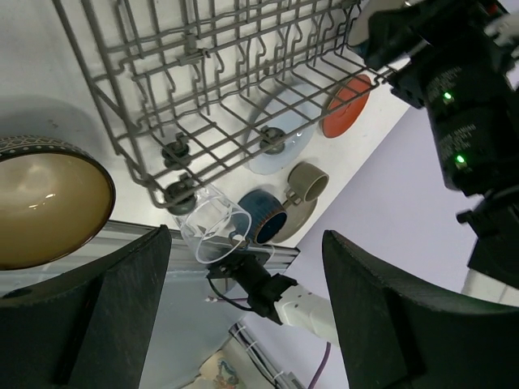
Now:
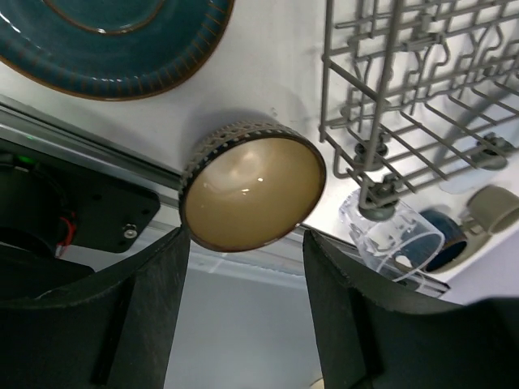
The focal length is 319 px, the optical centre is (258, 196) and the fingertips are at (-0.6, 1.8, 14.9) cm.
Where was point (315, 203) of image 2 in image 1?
[111, 209]
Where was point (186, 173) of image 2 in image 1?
out of view
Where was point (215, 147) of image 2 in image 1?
out of view
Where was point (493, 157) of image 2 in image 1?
[269, 145]
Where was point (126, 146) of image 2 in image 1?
out of view
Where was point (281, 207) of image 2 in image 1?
[81, 215]
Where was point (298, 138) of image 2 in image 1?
[74, 153]
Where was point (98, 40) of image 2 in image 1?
out of view
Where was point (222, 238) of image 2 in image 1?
[17, 255]
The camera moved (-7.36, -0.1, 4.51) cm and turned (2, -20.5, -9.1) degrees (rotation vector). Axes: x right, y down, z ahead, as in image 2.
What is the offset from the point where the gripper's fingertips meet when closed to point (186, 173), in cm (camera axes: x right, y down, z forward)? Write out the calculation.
Same point in image 1: out of view, so can't triangulate
Depth by eye ≈ 20.8 cm
Right of the camera = (x − centre x) × depth / focal length = (186 − 258) × 20.8 / 319 = -4.7 cm
Down from the camera = (y − centre y) × depth / focal length = (173 − 196) × 20.8 / 319 = -1.5 cm
Offset = (right, down, depth) − fingertips = (-4.7, -1.5, 20.8) − (-0.6, 1.8, 14.9) = (-4.1, -3.3, 5.9) cm
Between the fingers? no
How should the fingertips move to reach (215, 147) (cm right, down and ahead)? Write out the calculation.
Same point in image 1: out of view, so can't triangulate
Depth by eye ≈ 19.7 cm
Right of the camera = (x − centre x) × depth / focal length = (215 − 258) × 19.7 / 319 = -2.7 cm
Down from the camera = (y − centre y) × depth / focal length = (147 − 196) × 19.7 / 319 = -3.0 cm
Offset = (right, down, depth) − fingertips = (-2.7, -3.0, 19.7) − (-0.6, 1.8, 14.9) = (-2.1, -4.8, 4.8) cm
Between the fingers? no
